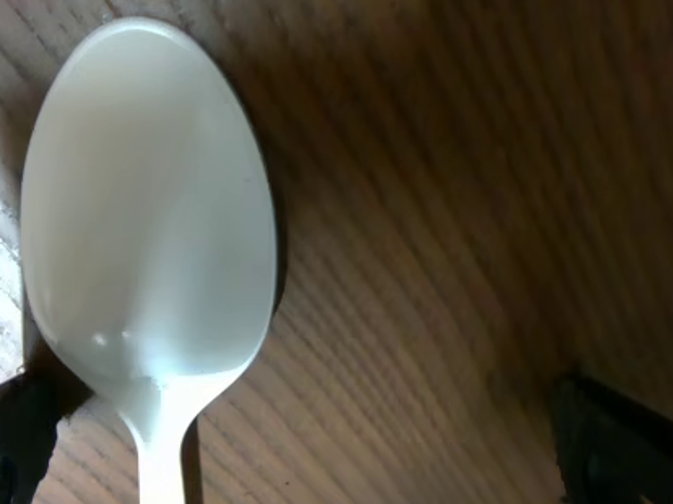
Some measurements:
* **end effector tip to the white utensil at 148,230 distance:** 41mm
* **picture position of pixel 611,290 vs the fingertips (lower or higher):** higher
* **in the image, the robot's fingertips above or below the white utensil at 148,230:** below
